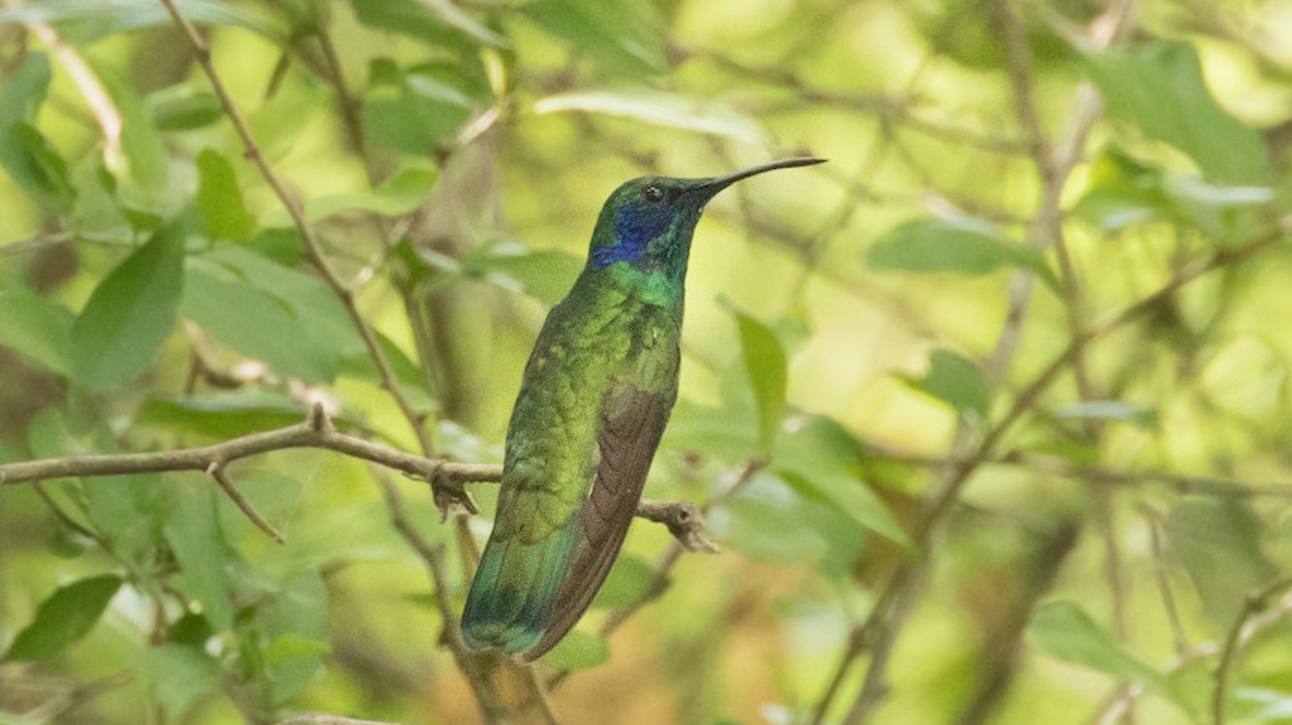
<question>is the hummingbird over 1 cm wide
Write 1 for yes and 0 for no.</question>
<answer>1</answer>
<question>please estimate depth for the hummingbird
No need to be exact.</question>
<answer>48 cm</answer>
